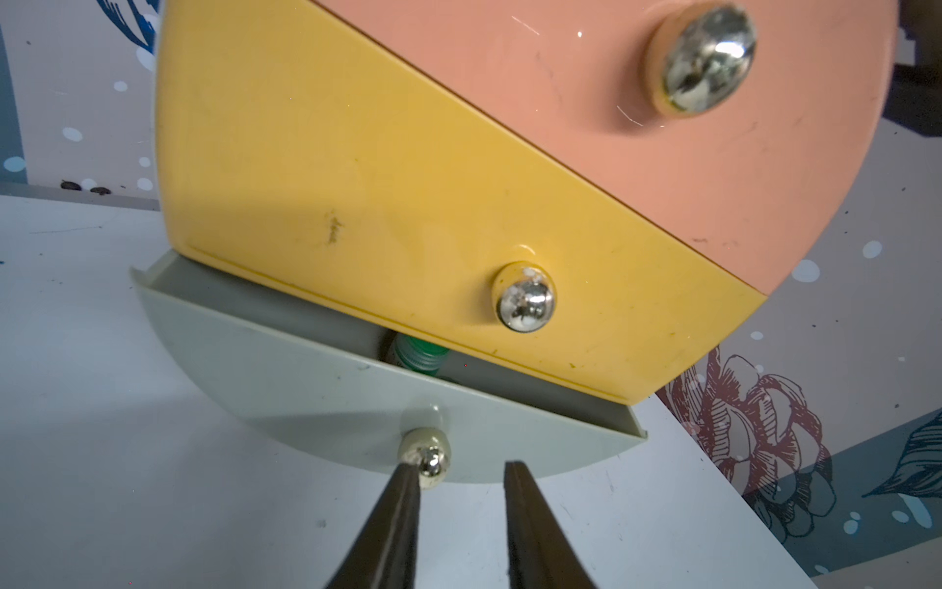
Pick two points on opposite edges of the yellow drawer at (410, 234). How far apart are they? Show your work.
True size ≈ 15.9 cm
Edge pixels: (158, 70), (652, 392)
Size in the image = sqrt((652 - 158)^2 + (392 - 70)^2) = 590 px
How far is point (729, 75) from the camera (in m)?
0.058
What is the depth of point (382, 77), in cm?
6.2
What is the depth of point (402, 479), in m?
0.086
